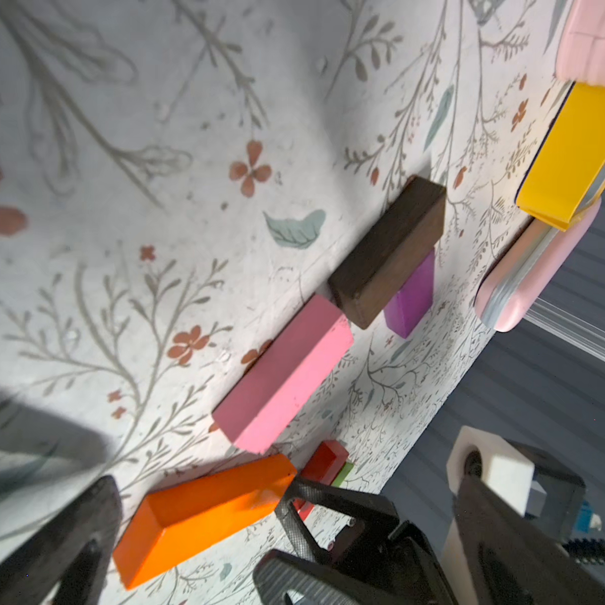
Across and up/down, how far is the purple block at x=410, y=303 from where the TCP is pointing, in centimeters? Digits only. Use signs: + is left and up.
(-6.4, 0.6)

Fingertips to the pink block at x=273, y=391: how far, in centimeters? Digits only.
3.5

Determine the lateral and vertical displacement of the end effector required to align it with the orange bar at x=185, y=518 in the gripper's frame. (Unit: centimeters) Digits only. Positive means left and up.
(3.9, -3.4)

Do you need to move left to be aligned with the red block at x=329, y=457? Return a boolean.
False

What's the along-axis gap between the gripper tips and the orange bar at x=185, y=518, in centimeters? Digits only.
1.5

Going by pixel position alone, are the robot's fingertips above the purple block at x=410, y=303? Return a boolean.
False

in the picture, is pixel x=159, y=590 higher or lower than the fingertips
Lower

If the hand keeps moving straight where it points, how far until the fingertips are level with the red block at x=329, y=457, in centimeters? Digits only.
10.4

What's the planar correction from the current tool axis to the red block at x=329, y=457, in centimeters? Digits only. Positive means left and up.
(-2.7, -10.9)

